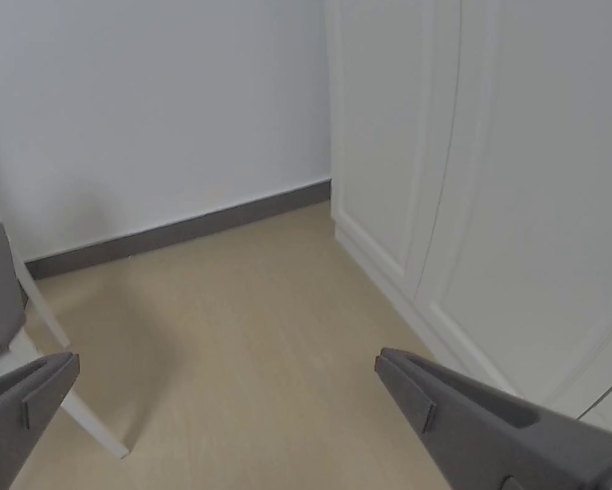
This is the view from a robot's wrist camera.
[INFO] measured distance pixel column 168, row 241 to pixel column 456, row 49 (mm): 997
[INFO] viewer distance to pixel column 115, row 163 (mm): 823
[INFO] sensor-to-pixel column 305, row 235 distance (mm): 1126
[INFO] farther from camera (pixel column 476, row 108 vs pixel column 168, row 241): pixel column 168, row 241
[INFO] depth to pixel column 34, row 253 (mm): 847
